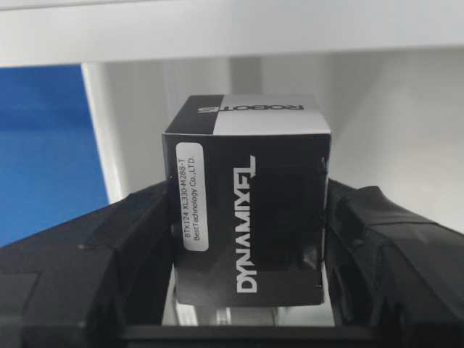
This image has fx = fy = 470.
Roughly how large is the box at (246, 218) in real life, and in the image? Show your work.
Real size ~ 7.0 cm
Opposite edges: (246, 95), (246, 306)
Size in pixels = 306 - 95 = 211 px
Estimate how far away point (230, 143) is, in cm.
12.7
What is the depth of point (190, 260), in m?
0.145
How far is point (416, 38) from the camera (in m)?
0.123
